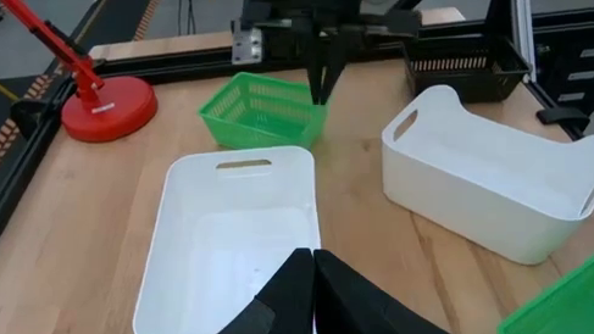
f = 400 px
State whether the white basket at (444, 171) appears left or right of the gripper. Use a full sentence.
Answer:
In the photo, the white basket at (444, 171) is found to the right of the gripper.
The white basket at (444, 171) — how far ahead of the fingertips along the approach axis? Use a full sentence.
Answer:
The gripper's remaining advance to be level with the white basket at (444, 171) is 0.263m.
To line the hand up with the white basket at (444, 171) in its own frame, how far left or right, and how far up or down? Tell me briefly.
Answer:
It's 0.149m right and 0.045m down.
